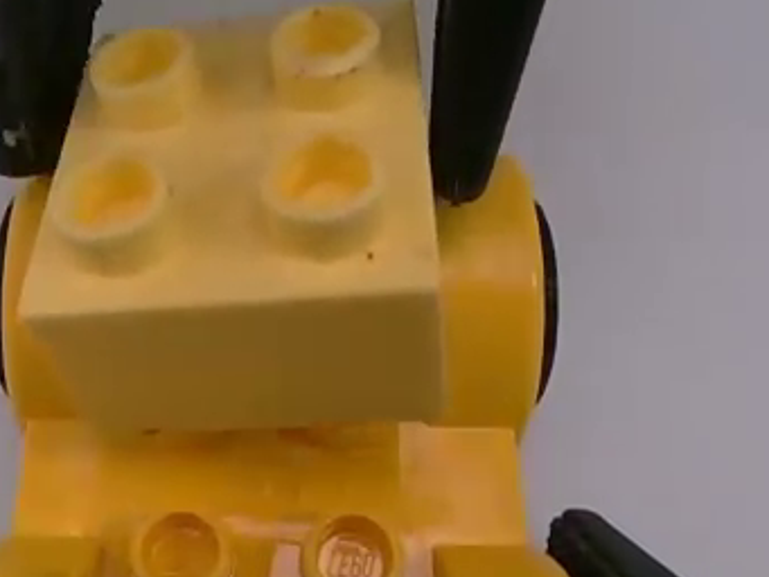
Q1. Any idea how wide the yellow block at <233, 273> is? (Unit: mm) Just the number.
A1. 32

